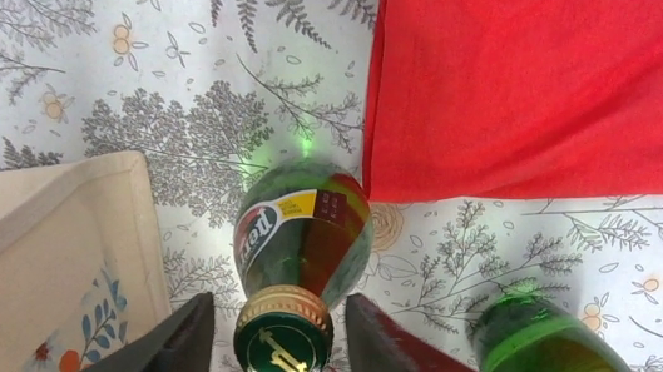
My fingers vs the Perrier bottle near x=303, y=228: how far apart, left to right, in centimetres? Digits only. Positive means right.
Answer:
0.9
What's the approach-axis offset to the red cloth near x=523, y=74 from the fingertips, in centimetres? Digits only.
Answer:
15.7
To center the gripper on the red cloth, go left or right?
Answer:
right
